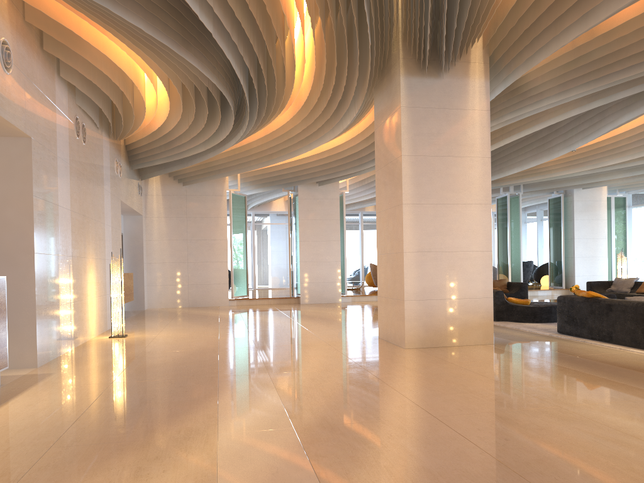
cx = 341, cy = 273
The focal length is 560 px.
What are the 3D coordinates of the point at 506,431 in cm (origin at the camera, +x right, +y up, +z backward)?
(106, -101, -358)

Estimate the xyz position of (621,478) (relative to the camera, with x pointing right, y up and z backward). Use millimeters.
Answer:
(1385, -1014, -2755)

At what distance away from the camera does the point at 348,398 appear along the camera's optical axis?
456cm

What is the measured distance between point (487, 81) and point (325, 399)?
5.05 m

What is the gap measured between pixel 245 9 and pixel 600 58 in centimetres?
469

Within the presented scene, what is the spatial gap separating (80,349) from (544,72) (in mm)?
7712

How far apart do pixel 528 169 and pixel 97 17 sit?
1280cm

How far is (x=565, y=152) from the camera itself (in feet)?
40.7

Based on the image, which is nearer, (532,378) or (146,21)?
(532,378)

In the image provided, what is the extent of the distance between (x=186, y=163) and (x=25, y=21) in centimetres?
695

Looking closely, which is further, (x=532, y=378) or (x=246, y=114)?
(x=246, y=114)

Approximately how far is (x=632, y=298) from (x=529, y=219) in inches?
780

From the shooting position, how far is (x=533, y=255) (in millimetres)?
25794

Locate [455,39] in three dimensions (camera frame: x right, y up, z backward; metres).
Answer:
(1.46, 2.99, -7.15)

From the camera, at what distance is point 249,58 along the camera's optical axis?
280 inches

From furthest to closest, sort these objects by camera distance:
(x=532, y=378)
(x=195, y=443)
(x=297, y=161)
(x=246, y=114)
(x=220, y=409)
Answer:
(x=297, y=161) > (x=246, y=114) > (x=532, y=378) > (x=220, y=409) > (x=195, y=443)

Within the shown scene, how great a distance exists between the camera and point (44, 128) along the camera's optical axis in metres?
6.75

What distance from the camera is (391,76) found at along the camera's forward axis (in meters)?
7.53

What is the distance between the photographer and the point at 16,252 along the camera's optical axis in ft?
20.5

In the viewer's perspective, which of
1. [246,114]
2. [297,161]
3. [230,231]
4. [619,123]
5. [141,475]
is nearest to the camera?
[141,475]

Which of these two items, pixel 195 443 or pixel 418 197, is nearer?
pixel 195 443

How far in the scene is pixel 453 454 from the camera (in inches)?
124

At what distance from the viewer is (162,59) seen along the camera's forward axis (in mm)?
7130
